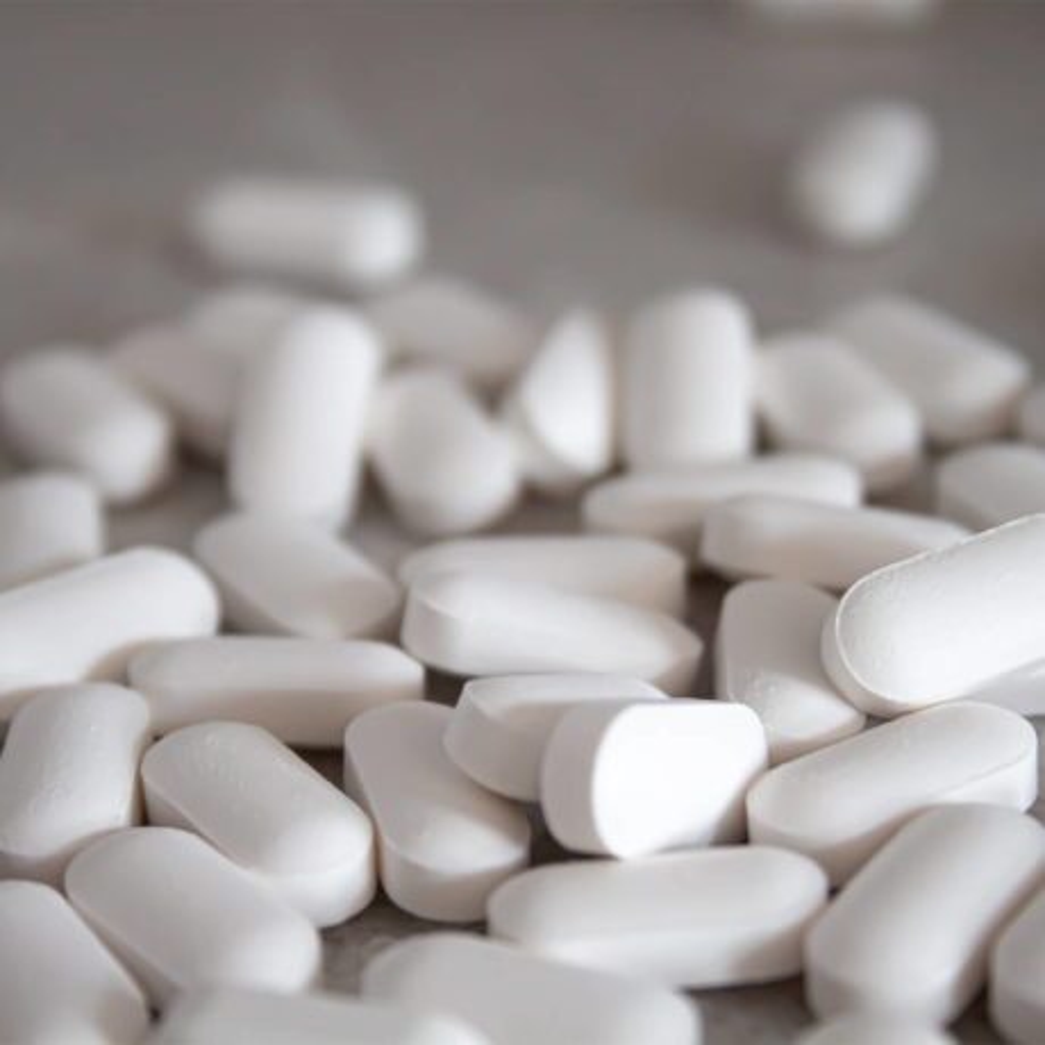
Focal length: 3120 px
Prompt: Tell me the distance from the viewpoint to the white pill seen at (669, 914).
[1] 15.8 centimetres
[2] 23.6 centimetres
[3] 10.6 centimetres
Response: [1]

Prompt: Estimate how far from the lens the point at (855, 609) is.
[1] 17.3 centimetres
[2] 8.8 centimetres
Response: [1]

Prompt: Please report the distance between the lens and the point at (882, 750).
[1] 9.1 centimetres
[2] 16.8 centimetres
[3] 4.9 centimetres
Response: [2]

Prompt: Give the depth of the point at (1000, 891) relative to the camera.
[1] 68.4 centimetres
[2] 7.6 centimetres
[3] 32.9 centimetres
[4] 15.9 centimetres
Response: [4]

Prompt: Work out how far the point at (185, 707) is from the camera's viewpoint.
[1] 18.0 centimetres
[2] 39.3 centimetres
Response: [1]

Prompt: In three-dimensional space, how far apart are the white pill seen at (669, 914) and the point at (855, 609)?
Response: 2.4 centimetres

